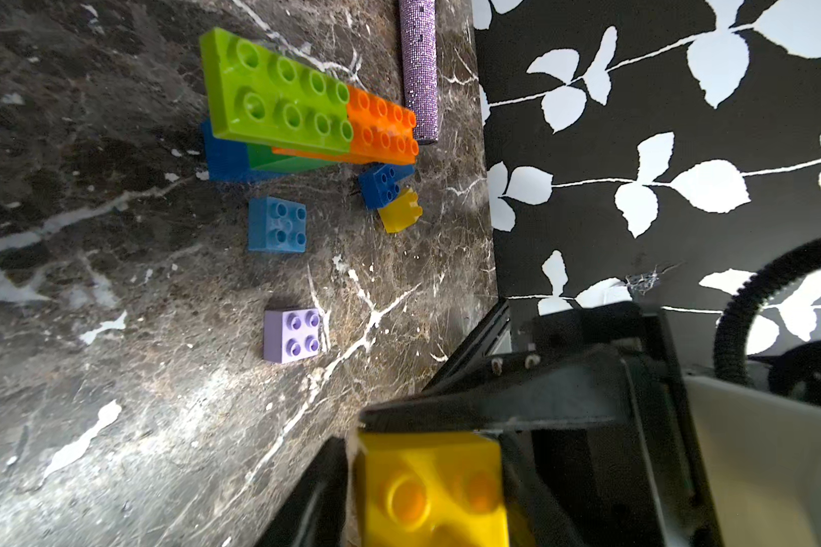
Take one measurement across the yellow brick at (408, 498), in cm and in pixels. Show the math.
Actual size ≈ 3.4 cm
Endpoints: (355, 498), (503, 498)
Size in the image = 503 - 355 = 148 px
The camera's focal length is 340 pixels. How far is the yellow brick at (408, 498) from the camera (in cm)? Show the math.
Distance from the camera = focal length · actual size / size in the image = 340 · 3.4 / 148 = 7.8 cm
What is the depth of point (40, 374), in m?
0.140
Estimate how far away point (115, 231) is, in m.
0.163
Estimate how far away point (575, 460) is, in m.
0.125
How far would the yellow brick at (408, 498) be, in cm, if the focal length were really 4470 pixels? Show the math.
Distance from the camera = focal length · actual size / size in the image = 4470 · 3.4 / 148 = 102.7 cm
